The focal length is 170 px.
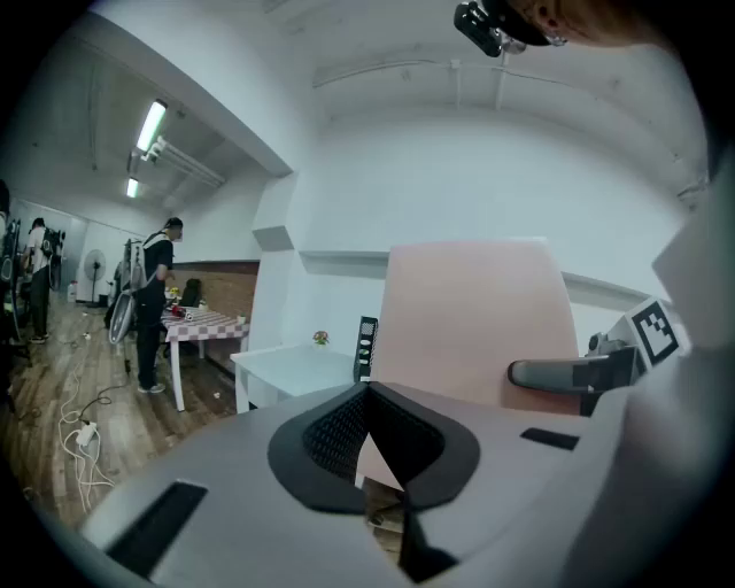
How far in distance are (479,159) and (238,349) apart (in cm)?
290.4

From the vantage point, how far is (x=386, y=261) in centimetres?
123.1

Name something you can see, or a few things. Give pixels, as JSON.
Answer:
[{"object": "pink folder", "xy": [477, 322]}]

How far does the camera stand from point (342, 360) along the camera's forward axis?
3.549 feet

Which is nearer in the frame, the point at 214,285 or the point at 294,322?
the point at 294,322

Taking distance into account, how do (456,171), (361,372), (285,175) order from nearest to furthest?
(361,372) < (456,171) < (285,175)

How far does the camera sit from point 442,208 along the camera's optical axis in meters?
0.99

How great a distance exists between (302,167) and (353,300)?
46.95 inches

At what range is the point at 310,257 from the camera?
4.727 ft

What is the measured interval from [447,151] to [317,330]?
5.681 ft

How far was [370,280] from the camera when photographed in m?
1.25

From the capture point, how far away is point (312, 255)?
4.529 ft

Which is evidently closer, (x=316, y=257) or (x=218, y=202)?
(x=316, y=257)

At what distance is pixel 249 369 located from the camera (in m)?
0.67

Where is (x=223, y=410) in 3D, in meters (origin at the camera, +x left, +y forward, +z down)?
(1.273, 1.101, 1.033)

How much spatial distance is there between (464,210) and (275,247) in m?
1.45

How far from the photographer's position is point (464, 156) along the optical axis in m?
0.97

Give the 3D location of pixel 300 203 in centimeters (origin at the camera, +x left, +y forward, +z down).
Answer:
(53.4, 125.3, -73.4)
